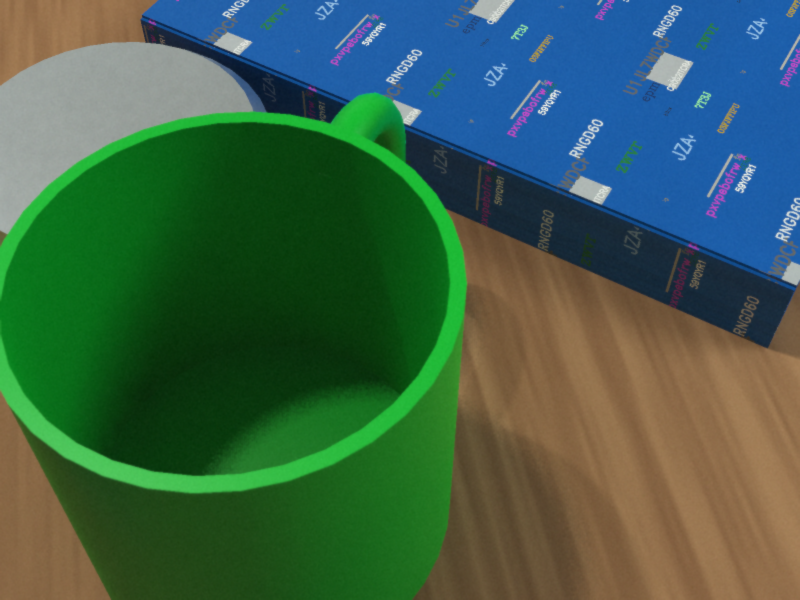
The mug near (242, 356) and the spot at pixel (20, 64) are 144 millimeters apart.
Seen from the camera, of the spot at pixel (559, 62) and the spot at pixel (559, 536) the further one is the spot at pixel (559, 62).
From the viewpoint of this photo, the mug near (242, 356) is 287 millimeters away.
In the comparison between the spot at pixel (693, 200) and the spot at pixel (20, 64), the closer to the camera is the spot at pixel (693, 200).
